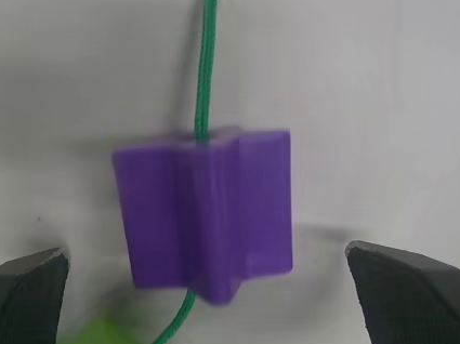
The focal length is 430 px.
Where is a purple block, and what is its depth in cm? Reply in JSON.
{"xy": [207, 208], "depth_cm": 7.8}
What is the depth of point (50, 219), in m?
0.102
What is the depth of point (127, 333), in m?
0.107
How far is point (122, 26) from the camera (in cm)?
9.1
